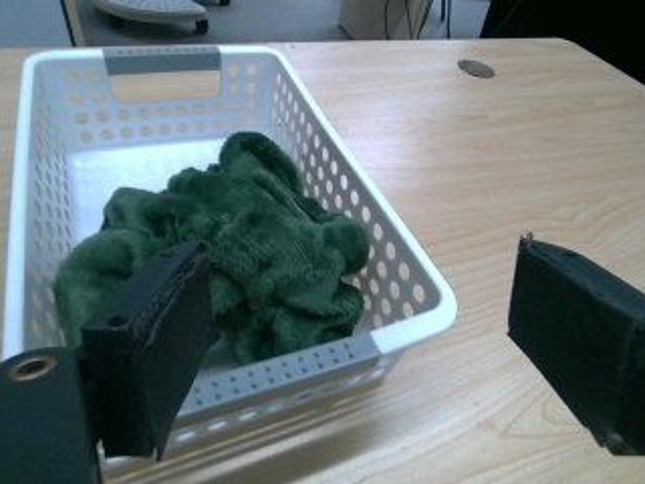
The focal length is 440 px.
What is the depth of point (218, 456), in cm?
20.2
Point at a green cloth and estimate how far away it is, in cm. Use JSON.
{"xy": [285, 247], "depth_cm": 19.4}
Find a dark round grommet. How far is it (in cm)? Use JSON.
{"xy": [472, 67], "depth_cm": 55.6}
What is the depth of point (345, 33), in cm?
202.6
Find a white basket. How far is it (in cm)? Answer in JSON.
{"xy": [101, 144], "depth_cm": 32.9}
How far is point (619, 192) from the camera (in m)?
0.41
